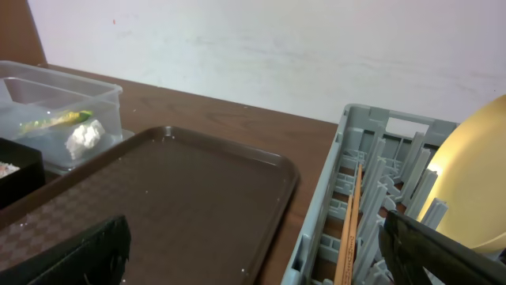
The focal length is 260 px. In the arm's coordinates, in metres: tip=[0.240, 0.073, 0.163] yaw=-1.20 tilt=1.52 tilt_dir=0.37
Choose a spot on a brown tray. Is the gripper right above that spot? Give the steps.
Brown tray: pixel (199, 188)
Where the gripper would land: below the image
Error right in the image ≈ -0.070 m
Error up in the image ≈ 0.228 m
Image right, in the arm's axes = (cos(yaw), sin(yaw)) = (cos(-1.20), sin(-1.20)) = (0.362, -0.932)
Image up, in the arm's axes = (-sin(yaw), cos(yaw)) = (0.932, 0.362)
Move = error right × image right + error up × image up = -0.070 × (0.362, -0.932) + 0.228 × (0.932, 0.362) = (0.187, 0.148) m
Goal = tip + move = (0.240, 0.073) + (0.187, 0.148) = (0.427, 0.221) m
Length of the move = √(0.187² + 0.148²) = 0.238 m
Lined up (within 0.02 m)? 0.238 ≥ 0.02, so no
